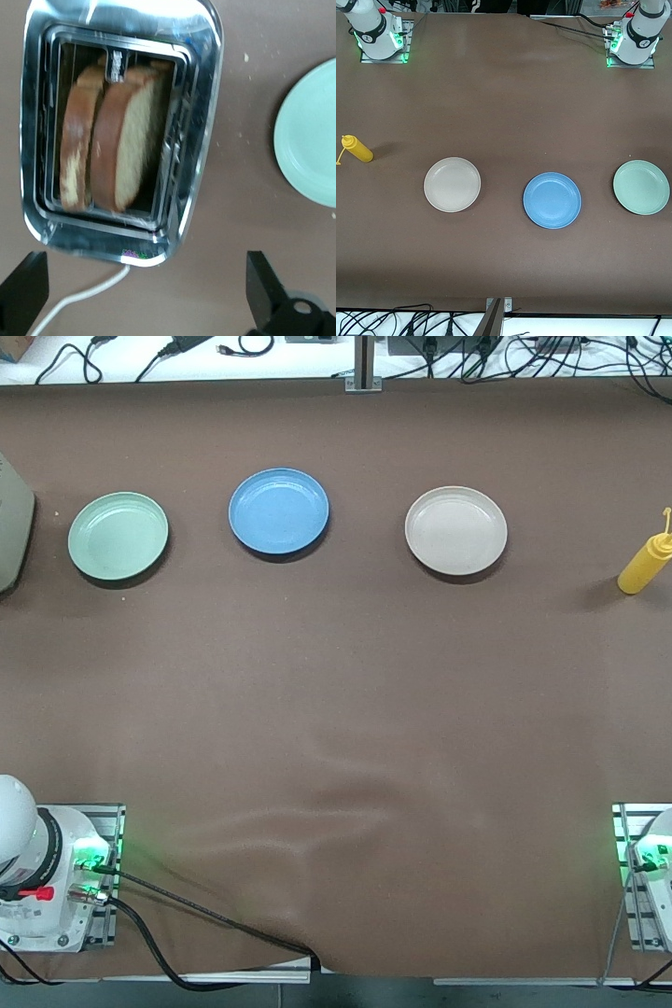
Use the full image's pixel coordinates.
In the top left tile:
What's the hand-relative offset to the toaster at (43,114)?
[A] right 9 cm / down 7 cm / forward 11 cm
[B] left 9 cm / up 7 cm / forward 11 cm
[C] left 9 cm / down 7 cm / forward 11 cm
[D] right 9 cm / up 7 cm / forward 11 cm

B

